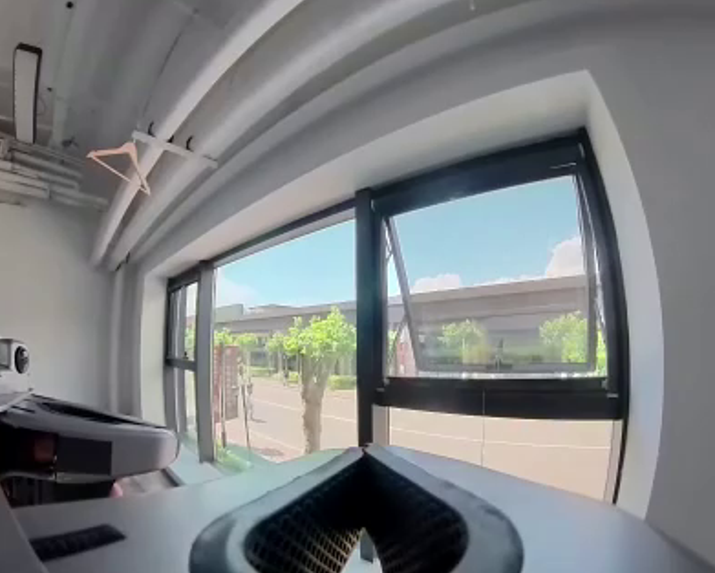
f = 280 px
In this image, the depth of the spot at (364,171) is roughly 1.10 m.
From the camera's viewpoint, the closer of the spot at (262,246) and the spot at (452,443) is the spot at (452,443).
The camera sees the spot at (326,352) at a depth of 1.37 m.
